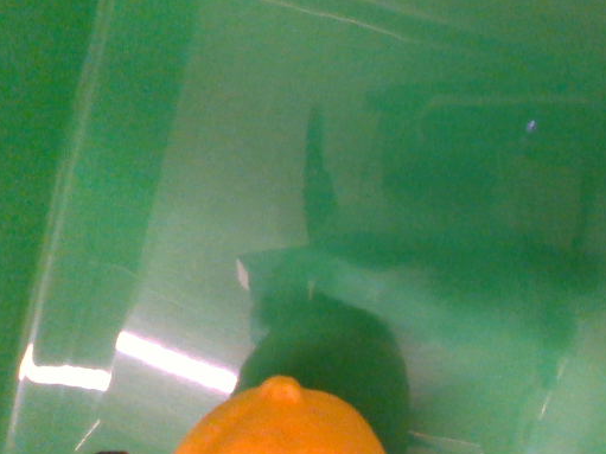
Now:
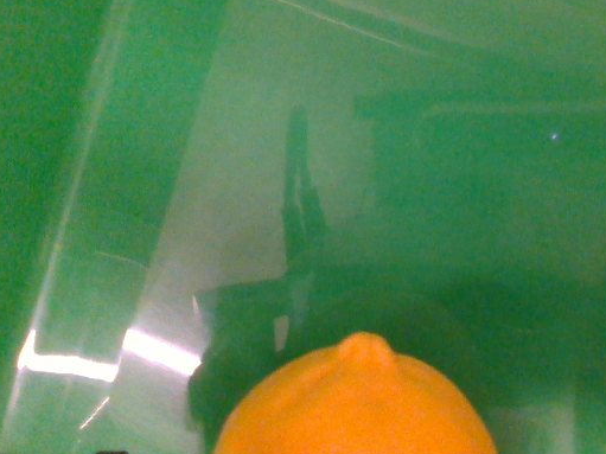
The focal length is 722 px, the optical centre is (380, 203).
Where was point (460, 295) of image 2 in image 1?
[373, 336]
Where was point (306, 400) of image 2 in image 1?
[231, 432]
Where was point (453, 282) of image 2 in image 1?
[367, 326]
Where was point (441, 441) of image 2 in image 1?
out of view
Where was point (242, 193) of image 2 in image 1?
[197, 251]
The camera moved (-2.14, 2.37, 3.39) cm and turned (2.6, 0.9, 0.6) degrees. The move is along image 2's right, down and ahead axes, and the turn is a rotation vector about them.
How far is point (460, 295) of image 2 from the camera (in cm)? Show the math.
Same point in image 1: (373, 336)
Lens distortion: small
With the camera's turn undone = (373, 336) rotated by (-2.6, -0.9, -0.6) degrees = (363, 370)
Parallax in x = 363 - 460 = -97 px
Pixels from centre = 363 - 380 = -17 px
Depth = (focal length × move right - pixels from centre × move ahead) / parallax = (722 × (-2.14) - (-17) × 3.39) / (-97) = (-1545.08 - (-57.63)) / (-97) = -1487.45 / (-97) = 15.3 cm
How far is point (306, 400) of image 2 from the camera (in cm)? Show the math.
Same point in image 1: (231, 432)
Lens distortion: small
With the camera's turn undone = (231, 432) rotated by (-2.6, -0.9, -0.6) degrees = (219, 471)
Parallax in x = 219 - 306 = -87 px
Pixels from centre = 219 - 380 = -161 px
Depth = (focal length × move right - pixels from centre × move ahead) / parallax = (722 × (-2.14) - (-161) × 3.39) / (-87) = (-1545.08 - (-545.79)) / (-87) = -999.29 / (-87) = 11.5 cm
